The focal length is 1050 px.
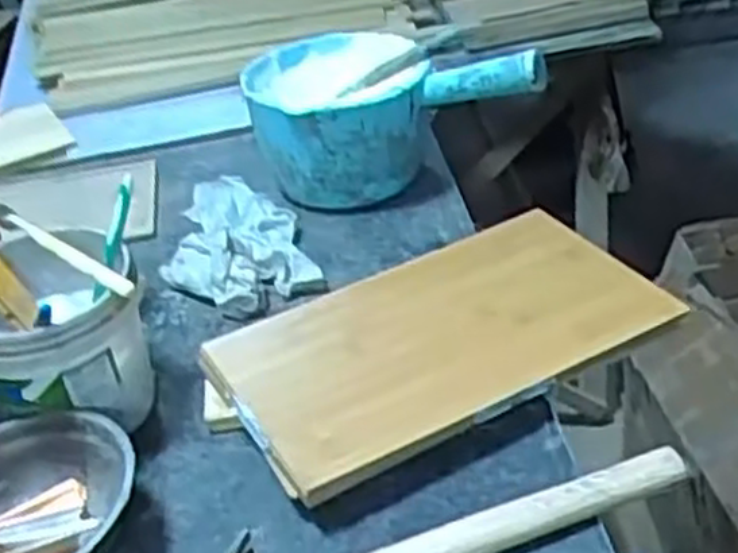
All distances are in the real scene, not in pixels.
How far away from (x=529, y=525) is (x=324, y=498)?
0.122 metres

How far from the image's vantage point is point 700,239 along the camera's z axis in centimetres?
146.5

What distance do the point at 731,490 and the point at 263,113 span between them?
777 millimetres

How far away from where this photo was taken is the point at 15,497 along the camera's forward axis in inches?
26.33

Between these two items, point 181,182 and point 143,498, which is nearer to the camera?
point 143,498

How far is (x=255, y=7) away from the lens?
1.446 metres

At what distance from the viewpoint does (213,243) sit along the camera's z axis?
82.5 cm

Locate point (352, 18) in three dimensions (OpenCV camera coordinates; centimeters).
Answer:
(-2.2, -35.3, 144.0)

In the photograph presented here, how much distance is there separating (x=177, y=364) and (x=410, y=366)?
19.3cm

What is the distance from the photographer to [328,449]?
0.652 meters

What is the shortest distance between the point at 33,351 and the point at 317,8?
2.940 ft

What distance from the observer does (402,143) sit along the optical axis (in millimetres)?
894

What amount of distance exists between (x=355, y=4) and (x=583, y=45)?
1.035ft

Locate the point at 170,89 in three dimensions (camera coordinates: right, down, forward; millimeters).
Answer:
(-256, -241, 1364)

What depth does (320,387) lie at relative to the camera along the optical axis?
691 millimetres

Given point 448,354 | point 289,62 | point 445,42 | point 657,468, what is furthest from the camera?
point 445,42

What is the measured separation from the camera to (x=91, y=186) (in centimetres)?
101.8

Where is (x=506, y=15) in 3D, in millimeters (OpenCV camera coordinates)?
(182, -345, 1386)

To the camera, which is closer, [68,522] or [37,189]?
[68,522]

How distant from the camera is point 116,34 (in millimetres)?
1424

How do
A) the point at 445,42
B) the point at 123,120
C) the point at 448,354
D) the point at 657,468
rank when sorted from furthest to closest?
the point at 445,42 > the point at 123,120 > the point at 448,354 > the point at 657,468

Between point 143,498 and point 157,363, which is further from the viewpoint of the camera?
point 157,363

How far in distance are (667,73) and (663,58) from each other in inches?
1.64
